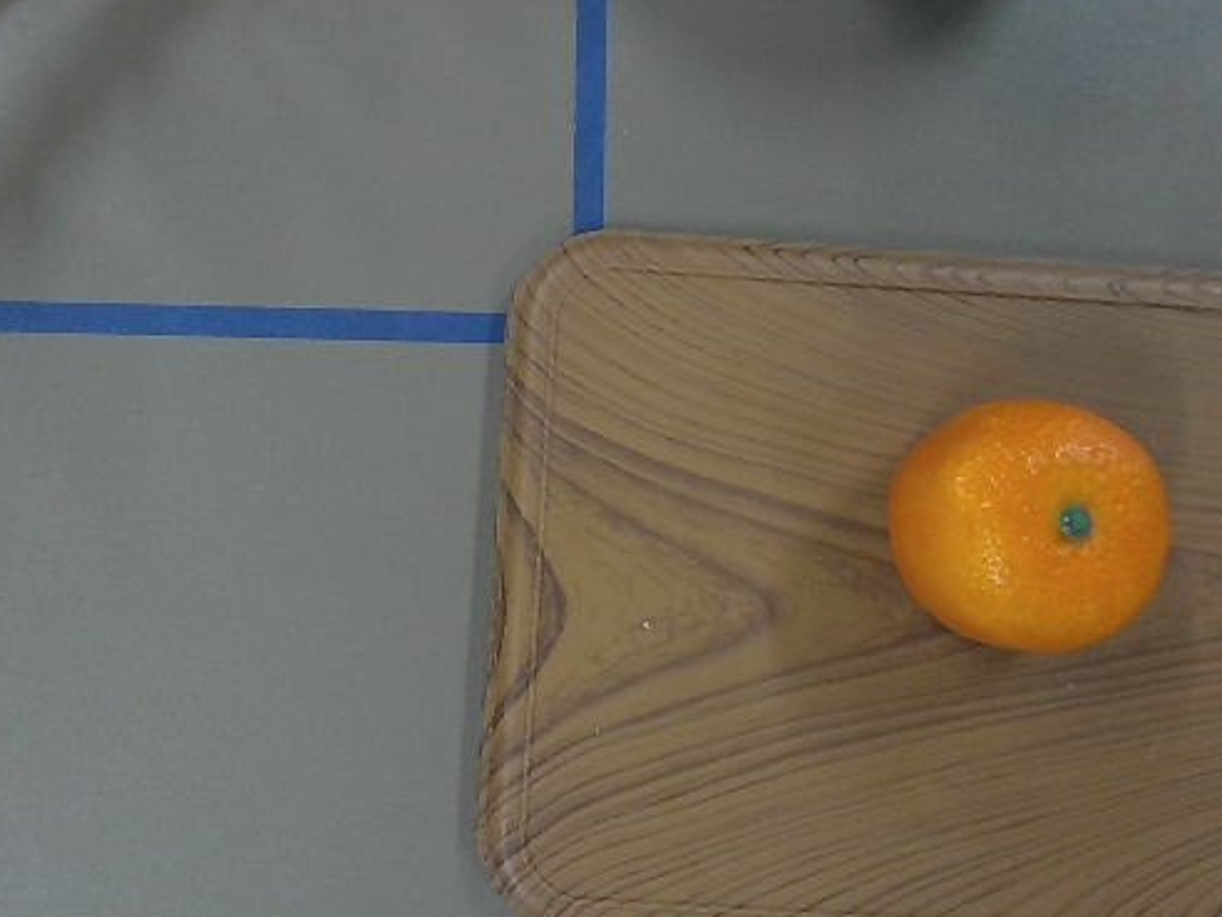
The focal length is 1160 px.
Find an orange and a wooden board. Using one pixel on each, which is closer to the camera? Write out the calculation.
Orange: at (1029, 525), depth ~ 30.7 cm
Wooden board: at (753, 791), depth ~ 35.0 cm
Compare the depths: 30.7 < 35.0
Closer: orange
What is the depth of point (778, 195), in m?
0.376
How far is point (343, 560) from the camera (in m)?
0.364
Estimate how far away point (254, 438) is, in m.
0.367
